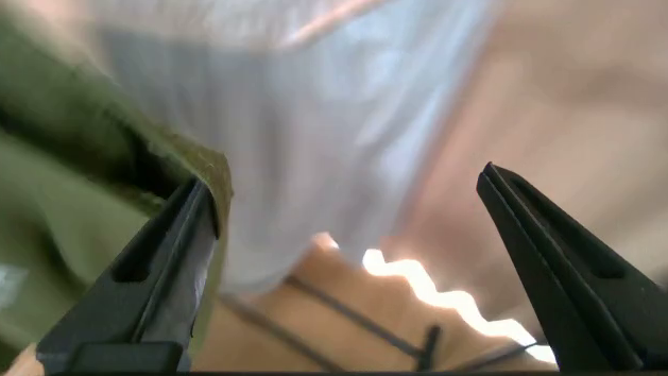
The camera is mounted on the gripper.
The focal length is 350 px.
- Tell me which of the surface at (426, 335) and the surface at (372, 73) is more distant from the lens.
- The surface at (426, 335)
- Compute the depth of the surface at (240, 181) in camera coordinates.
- ~48.6cm
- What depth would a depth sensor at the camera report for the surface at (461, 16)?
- ~37.2cm
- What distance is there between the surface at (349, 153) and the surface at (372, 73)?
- ~13.5cm
